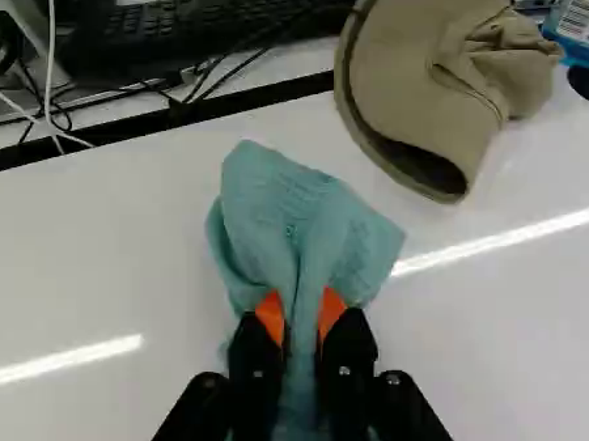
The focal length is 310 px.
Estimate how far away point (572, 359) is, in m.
0.190
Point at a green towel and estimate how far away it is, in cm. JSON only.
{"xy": [288, 229], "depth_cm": 15.7}
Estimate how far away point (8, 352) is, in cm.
21.0
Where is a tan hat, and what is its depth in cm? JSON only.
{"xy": [439, 62], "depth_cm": 29.4}
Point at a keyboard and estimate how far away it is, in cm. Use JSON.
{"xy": [151, 39], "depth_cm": 33.1}
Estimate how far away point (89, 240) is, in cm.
25.4
